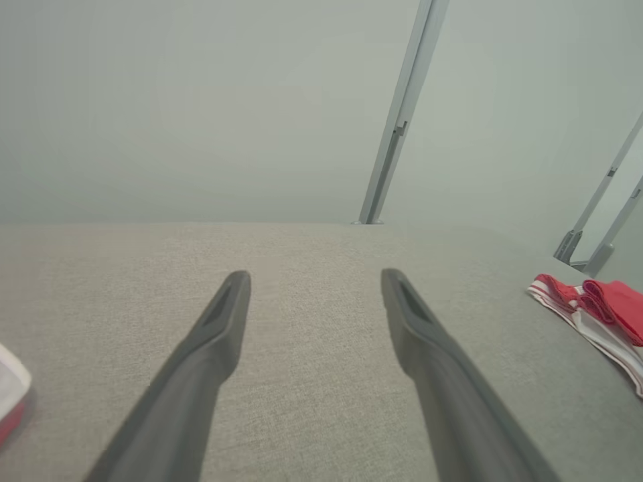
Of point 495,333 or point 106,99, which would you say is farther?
point 106,99

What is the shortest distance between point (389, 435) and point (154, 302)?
0.631 ft

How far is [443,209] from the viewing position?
957mm

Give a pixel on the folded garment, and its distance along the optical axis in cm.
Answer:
(636, 328), 31.9 cm

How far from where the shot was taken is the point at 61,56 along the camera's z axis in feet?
1.459

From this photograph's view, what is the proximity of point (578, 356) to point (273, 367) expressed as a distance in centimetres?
30.0

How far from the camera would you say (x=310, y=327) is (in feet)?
0.869

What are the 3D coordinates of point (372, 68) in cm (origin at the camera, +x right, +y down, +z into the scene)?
(10.3, -35.2, 66.4)

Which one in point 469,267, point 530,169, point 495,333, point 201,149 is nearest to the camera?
point 495,333

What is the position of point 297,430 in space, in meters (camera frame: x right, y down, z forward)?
(-0.014, 0.110, 0.192)

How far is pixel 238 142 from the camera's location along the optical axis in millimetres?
625

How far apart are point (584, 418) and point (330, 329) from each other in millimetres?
211

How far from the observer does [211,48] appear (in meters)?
0.526

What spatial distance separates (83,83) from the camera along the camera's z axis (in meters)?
0.475

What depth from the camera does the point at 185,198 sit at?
2.095 feet

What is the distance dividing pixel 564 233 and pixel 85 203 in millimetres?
1508

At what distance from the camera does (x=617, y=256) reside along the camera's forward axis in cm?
125.6
